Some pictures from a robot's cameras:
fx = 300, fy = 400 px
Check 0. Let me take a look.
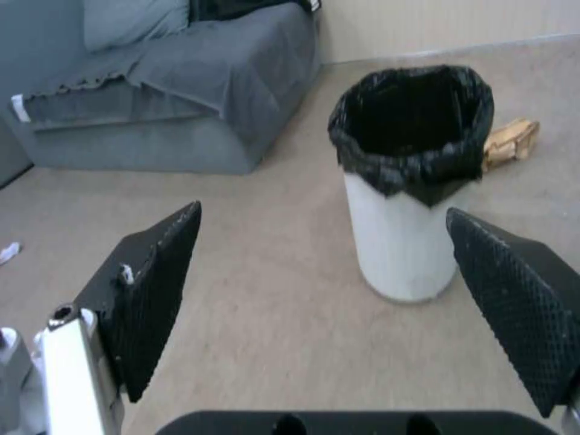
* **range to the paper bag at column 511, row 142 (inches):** 27.9
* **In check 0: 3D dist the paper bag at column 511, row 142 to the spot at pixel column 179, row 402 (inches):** 33.6
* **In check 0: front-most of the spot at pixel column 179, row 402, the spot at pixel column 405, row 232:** spot at pixel column 405, row 232
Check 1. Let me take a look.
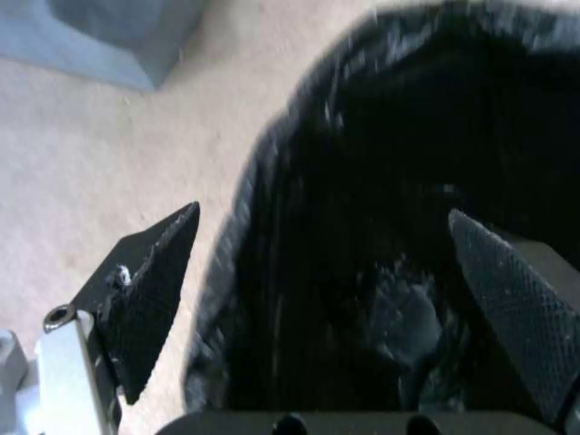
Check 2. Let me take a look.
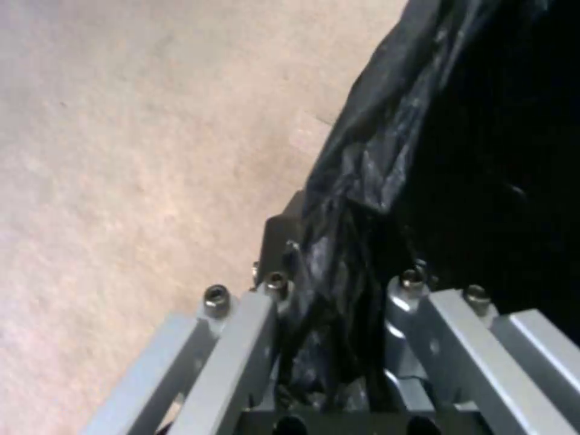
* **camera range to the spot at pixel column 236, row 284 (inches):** 13.2
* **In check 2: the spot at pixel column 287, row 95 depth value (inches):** 16.4
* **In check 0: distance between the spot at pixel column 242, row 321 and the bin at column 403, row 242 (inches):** 13.8
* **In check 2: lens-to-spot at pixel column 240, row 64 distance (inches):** 16.9
